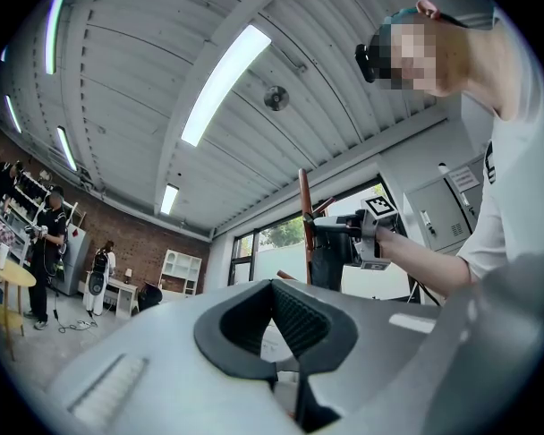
shallower of the point at (263, 104) and the point at (243, 176): the point at (263, 104)
the point at (157, 238) vs the point at (168, 197) farther: the point at (157, 238)
camera range to the point at (182, 200): 2.79 metres
nearer the camera, the point at (198, 165) or the point at (164, 223): the point at (198, 165)
3D dist the point at (168, 197) to the point at (263, 104): 2.15 metres
direct distance the point at (157, 238)–the point at (164, 223): 0.48 metres
